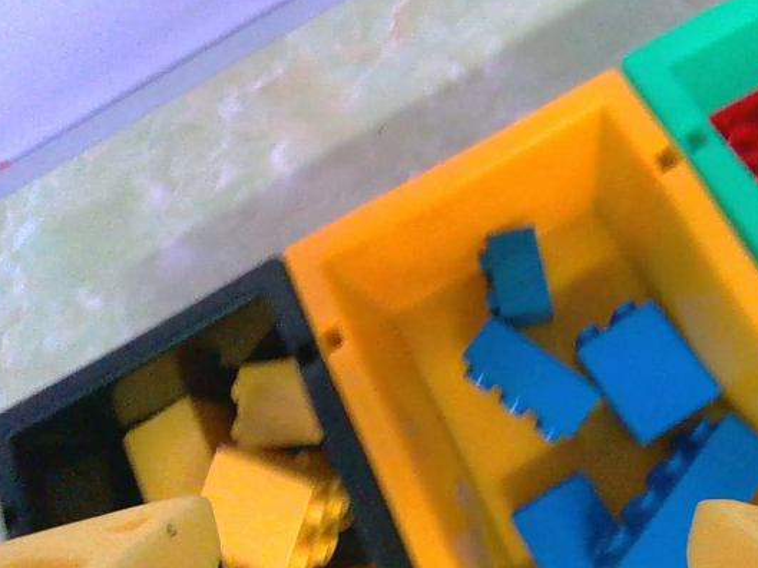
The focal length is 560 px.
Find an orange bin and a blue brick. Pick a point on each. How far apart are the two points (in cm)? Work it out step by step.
Orange bin: pixel (586, 171), depth ≈ 20.3 cm
Blue brick: pixel (641, 362), depth ≈ 19.3 cm
Difference across the image ≈ 7.0 cm
Depth difference = 20.3 - 19.3 = 1.0 cm
Total distance = √(difference across the image² + depth difference²) = √(7.0² + 1.0²) = 7.1 cm
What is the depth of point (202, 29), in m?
0.312
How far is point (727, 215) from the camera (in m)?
0.157
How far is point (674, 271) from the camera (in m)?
0.186
